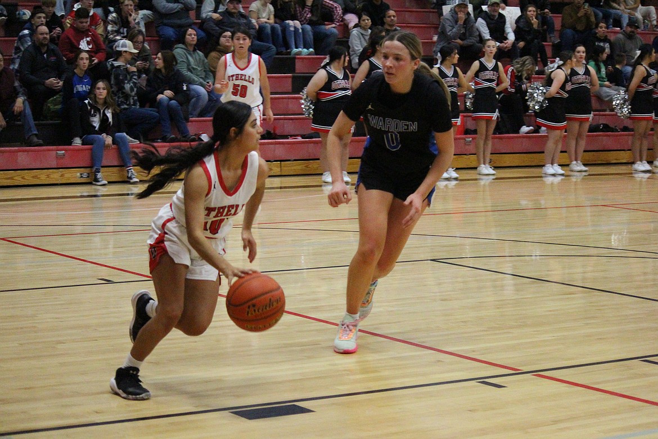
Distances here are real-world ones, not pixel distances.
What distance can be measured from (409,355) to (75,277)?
2.69m

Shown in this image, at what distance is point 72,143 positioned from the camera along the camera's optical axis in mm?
11531

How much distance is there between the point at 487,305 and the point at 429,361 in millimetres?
1158

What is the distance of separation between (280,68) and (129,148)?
3.74 m

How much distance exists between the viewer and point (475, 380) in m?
3.41

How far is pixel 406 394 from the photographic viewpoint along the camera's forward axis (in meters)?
3.24

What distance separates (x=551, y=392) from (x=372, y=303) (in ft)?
3.94

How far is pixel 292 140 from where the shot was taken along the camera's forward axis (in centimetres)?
1299

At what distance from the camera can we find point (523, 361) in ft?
12.1

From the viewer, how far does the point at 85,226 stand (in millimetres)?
7879

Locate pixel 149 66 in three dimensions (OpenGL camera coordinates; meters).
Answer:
(-2.59, 2.22, -12.27)

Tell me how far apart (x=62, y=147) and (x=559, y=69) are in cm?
749

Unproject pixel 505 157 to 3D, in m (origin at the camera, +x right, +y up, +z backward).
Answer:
(3.08, 1.07, -14.77)

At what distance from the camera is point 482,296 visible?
502 cm

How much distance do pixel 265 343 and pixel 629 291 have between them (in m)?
2.40

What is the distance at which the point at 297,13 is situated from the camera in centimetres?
1467

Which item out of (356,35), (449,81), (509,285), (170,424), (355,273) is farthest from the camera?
(356,35)

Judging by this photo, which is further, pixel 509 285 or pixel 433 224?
pixel 433 224

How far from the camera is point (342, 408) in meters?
3.07

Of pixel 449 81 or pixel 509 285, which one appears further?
pixel 449 81

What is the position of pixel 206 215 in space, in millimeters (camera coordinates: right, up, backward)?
(-488, 17, -3381)

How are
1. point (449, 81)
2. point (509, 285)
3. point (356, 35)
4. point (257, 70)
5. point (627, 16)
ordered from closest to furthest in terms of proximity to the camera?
point (509, 285), point (257, 70), point (449, 81), point (356, 35), point (627, 16)
